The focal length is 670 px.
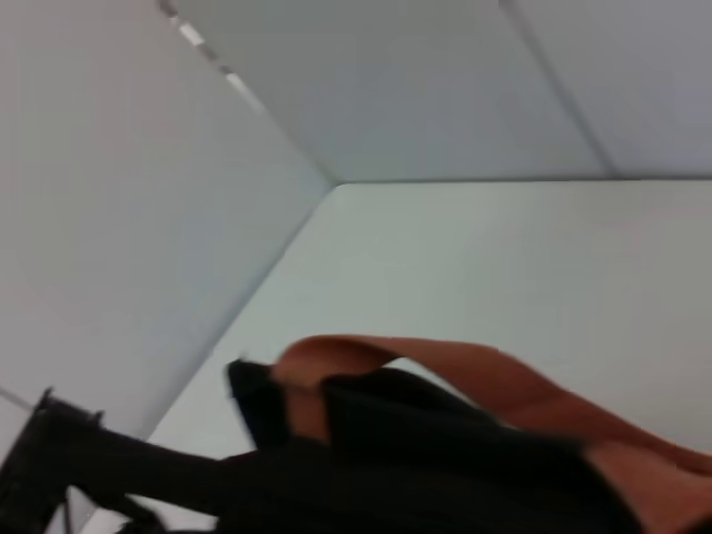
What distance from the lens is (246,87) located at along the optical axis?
2.507 ft

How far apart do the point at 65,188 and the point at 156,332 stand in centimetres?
18.2

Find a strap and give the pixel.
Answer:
(500, 384)

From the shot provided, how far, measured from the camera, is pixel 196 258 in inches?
30.40

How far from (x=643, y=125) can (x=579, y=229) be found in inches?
3.45

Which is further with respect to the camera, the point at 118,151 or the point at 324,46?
the point at 118,151

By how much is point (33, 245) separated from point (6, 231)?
2.8 cm

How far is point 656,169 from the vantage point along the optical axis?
49.9cm

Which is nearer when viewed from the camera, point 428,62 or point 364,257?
point 428,62

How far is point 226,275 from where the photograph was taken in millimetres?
795

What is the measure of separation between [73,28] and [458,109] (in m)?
0.391

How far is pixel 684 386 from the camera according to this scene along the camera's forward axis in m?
0.381

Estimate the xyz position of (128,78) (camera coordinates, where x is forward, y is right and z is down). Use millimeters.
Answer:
(705, -244, -197)

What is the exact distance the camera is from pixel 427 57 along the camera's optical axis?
1.805ft

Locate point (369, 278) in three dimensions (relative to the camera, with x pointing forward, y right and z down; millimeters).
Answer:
(663, 6, 10)

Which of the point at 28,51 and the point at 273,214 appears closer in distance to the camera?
the point at 28,51

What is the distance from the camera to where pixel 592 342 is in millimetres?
441

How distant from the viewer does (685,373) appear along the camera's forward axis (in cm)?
38.6
